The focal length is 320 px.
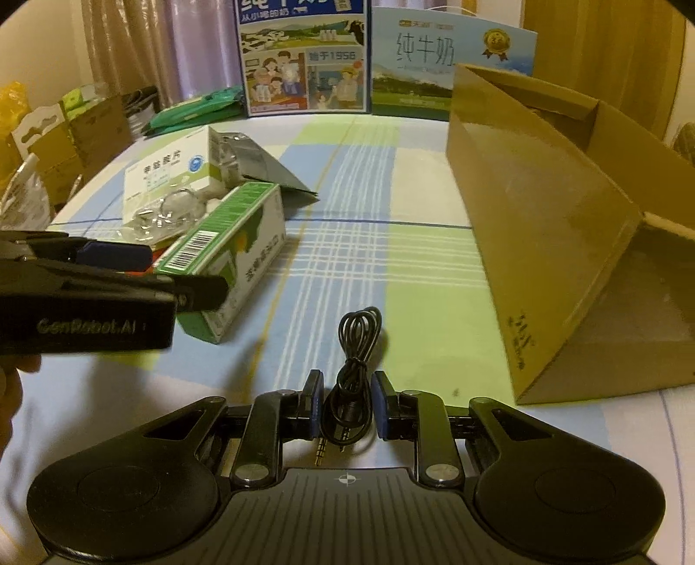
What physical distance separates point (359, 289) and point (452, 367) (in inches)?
3.37

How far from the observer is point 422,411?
0.085m

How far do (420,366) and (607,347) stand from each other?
4.22 inches

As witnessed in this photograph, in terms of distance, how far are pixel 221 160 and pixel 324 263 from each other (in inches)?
5.84

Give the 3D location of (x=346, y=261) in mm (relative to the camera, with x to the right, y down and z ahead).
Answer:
(1, -31, 249)

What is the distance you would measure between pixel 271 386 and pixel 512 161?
0.654 feet

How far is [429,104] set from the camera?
18.10 inches

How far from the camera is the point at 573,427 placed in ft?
0.490

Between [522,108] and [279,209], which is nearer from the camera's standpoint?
[522,108]

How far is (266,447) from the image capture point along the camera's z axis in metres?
0.067

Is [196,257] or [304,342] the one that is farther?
[304,342]

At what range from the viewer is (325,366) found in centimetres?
18.8

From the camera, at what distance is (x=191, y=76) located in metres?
1.149

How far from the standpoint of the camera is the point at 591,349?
11.7 cm

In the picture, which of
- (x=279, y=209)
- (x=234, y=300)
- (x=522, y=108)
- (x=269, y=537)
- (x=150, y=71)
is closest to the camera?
(x=269, y=537)

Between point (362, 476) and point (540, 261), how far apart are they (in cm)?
14.0

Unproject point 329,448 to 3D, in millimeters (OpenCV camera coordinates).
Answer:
(-8, 71, 145)

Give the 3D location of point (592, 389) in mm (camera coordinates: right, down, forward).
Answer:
(145, 52, 146)

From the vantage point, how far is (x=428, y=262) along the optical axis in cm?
24.7

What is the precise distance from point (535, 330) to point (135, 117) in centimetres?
157.8

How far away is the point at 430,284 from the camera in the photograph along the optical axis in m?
0.231

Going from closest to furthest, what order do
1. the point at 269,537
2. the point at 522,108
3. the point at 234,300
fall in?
the point at 269,537
the point at 522,108
the point at 234,300

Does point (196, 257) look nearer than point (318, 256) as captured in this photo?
Yes
